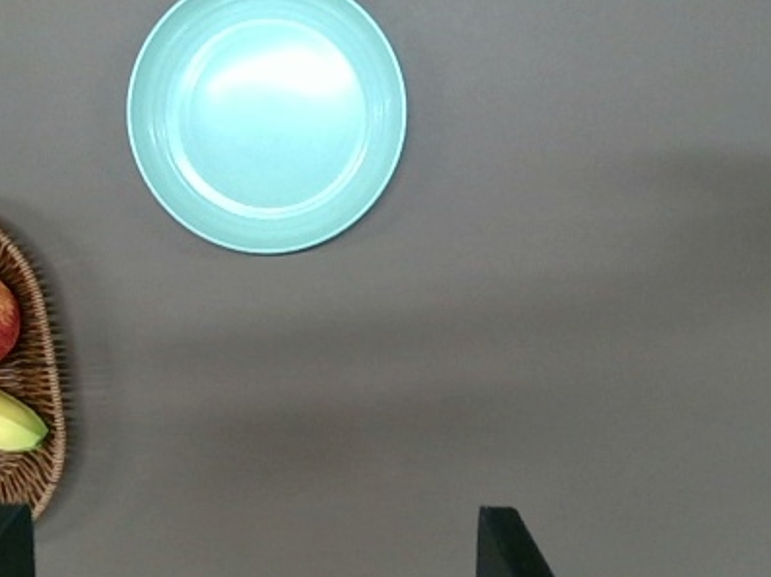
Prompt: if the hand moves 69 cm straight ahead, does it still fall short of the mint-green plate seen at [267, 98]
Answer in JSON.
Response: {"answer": false}

